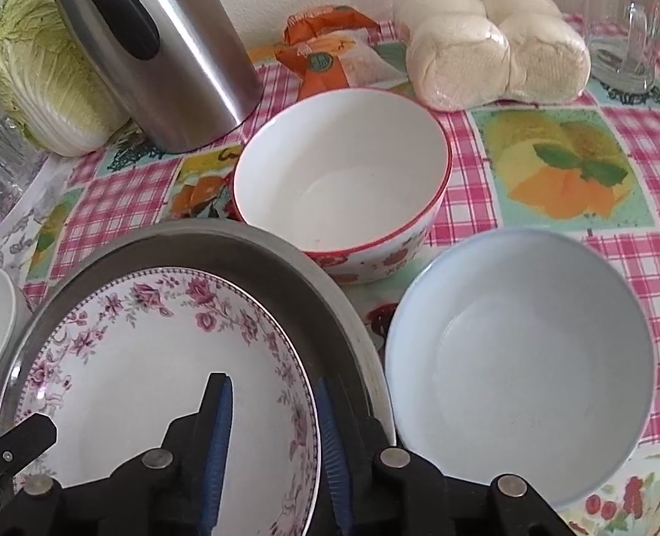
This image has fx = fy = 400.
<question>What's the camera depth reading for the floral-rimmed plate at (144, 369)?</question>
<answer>about 19.2 centimetres</answer>
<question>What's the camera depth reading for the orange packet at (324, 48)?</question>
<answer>about 28.1 centimetres</answer>
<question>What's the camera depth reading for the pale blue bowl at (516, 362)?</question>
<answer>about 15.8 centimetres</answer>
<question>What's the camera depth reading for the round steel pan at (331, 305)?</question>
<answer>about 15.0 centimetres</answer>
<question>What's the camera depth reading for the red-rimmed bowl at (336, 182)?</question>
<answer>about 25.4 centimetres</answer>
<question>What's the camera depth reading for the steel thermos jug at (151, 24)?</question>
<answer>about 19.5 centimetres</answer>
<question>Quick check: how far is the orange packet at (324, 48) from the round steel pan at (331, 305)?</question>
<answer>about 23.1 centimetres</answer>
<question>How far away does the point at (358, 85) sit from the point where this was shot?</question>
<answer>about 28.2 centimetres</answer>
